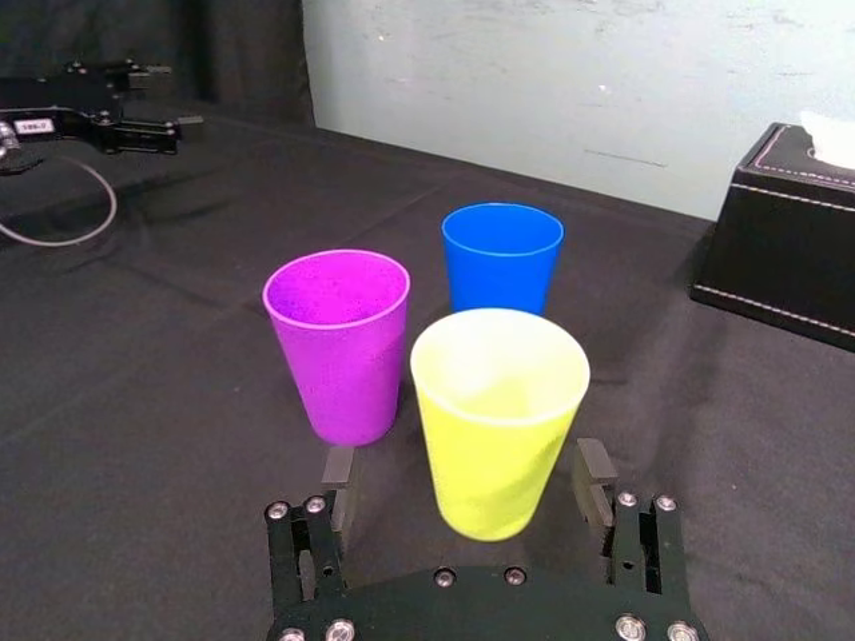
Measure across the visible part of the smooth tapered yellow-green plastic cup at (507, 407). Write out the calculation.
Physical size ≈ 9.0 cm
Edges: (488, 309), (529, 520)
Size in the image = sqrt((529 - 488)^2 + (520 - 309)^2) = 215 px
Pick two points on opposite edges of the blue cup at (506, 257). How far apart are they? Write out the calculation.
Physical size ≈ 5.6 cm
Edges: (445, 255), (556, 259)
Size in the image = sqrt((556 - 445)^2 + (259 - 255)^2) = 111 px
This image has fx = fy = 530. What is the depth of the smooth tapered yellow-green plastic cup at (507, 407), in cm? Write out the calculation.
Distance = focal length * physical size / size in the image = 530 * 9.0 / 215 = 22.2 cm
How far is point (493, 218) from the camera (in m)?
0.306
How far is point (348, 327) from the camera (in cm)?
20.5
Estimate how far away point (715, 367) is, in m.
0.310
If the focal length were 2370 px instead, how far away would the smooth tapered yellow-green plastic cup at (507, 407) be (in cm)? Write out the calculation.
Distance = focal length * physical size / size in the image = 2370 * 9.0 / 215 = 99.2 cm
